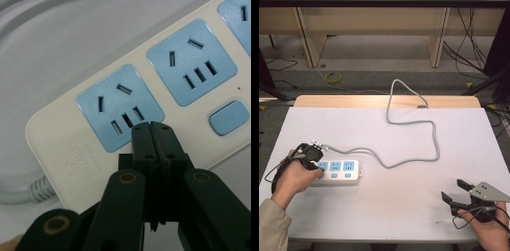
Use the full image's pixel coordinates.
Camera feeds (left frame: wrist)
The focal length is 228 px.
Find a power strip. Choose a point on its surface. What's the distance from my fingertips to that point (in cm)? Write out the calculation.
Where the fingertips would meet: at (151, 140), depth ≈ 11.4 cm
Power strip: at (181, 89), depth ≈ 11.2 cm
Ahead = object depth - fingertip depth = 11.2 - 11.4 = -0.2 cm
Right of the fingertips ≈ 1.5 cm
Down from the fingertips ≈ -2.5 cm
Distance = √(ahead² + right² + down²) = √((-0.2)² + 1.5² + (-2.5)²) = 2.9 cm
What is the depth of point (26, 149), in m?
0.15
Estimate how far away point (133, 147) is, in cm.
8.2
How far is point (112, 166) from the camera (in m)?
0.11
